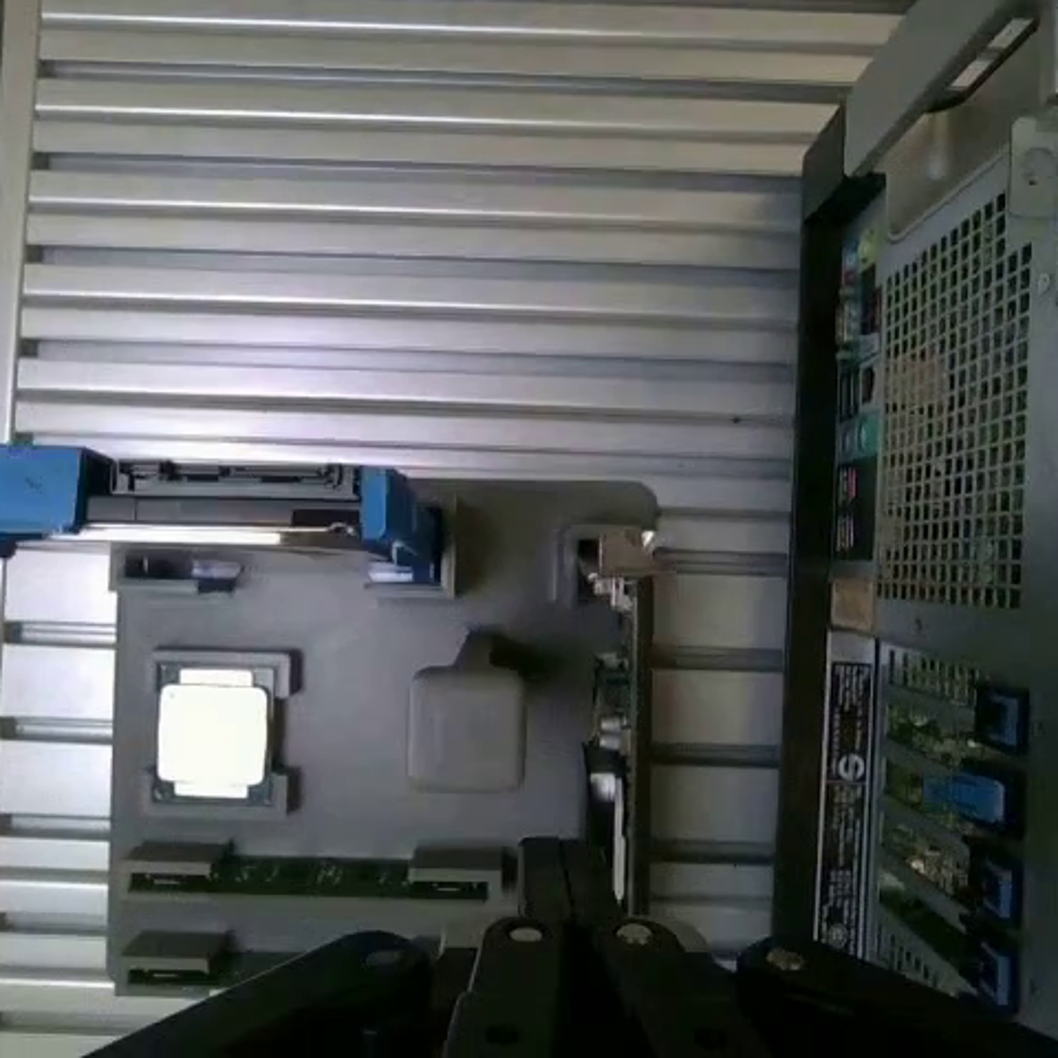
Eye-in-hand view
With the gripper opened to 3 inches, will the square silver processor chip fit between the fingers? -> yes
